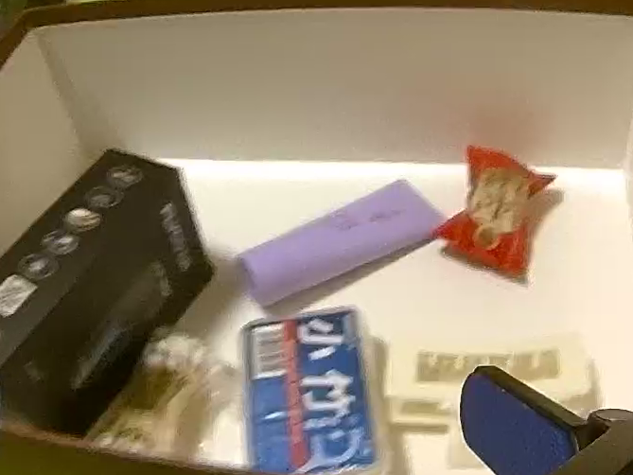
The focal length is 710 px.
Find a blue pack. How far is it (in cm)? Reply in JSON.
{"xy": [309, 395], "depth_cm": 27.7}
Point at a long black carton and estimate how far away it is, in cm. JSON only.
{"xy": [82, 286], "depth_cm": 28.5}
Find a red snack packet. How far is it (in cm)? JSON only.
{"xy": [494, 210], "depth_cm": 33.0}
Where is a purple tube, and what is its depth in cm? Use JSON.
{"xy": [338, 243], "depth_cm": 34.1}
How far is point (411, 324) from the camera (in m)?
0.325
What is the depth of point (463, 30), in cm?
32.6
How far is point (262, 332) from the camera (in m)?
0.304
